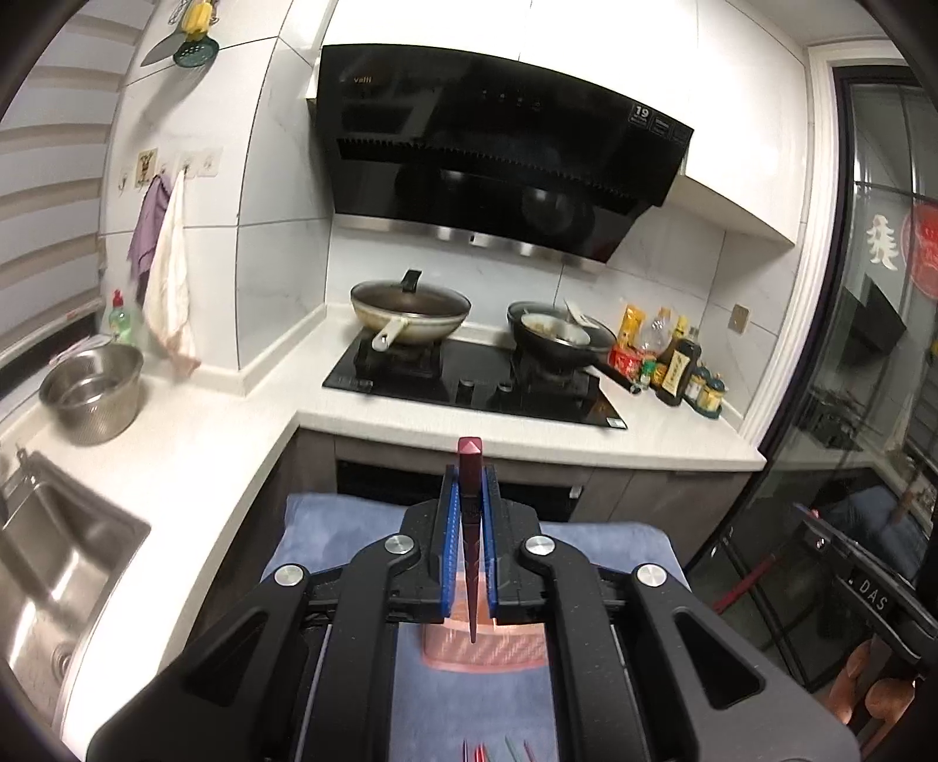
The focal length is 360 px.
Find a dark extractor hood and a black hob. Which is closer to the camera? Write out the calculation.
Dark extractor hood: at (480, 149), depth ≈ 70.9 cm
Black hob: at (529, 390), depth ≈ 95.1 cm
Compare the depths: 70.9 < 95.1
Closer: dark extractor hood
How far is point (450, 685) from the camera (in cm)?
32.0
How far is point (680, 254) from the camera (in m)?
1.13
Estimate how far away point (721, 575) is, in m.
1.02
